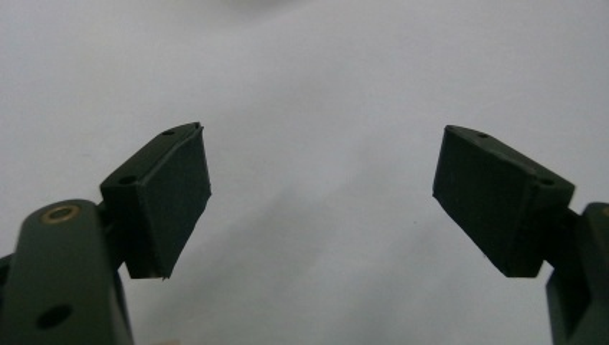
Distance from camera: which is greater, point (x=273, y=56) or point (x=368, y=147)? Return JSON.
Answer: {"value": "point (x=273, y=56)"}
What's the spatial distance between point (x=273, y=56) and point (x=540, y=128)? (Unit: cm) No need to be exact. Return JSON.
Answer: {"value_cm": 15}
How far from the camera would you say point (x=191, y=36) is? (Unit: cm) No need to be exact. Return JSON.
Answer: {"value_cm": 18}
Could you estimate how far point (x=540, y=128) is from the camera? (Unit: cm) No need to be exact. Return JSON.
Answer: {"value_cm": 16}
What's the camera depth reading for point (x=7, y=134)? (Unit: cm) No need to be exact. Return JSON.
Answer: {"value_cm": 14}
